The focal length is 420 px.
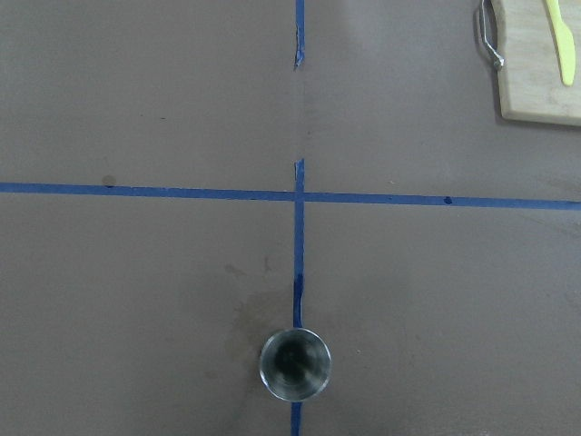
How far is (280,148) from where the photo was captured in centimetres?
44.3

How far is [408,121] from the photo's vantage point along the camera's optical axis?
465 mm

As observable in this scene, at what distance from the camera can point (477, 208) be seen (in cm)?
44.7

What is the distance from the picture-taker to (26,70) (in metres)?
0.437

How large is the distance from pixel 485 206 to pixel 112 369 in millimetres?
402

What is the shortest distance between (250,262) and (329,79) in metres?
0.221

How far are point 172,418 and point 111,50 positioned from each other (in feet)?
1.232

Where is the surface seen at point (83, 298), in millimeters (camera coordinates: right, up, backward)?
(-191, -72, -389)

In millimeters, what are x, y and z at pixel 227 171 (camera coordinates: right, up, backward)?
(-65, 50, -432)

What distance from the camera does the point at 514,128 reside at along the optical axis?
475mm

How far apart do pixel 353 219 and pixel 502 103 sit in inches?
8.63

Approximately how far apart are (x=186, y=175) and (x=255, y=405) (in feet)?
0.752

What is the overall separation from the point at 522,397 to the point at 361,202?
24.3 centimetres

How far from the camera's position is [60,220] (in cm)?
40.4

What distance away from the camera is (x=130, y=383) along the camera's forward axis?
37.6cm

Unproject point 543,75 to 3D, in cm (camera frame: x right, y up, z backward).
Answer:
(28.4, 16.3, -47.4)

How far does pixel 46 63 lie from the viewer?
44.1 centimetres

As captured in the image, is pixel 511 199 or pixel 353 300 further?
pixel 511 199

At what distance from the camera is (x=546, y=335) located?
0.421m

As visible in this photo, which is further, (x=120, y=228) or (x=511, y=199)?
(x=511, y=199)

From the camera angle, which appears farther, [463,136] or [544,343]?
[463,136]
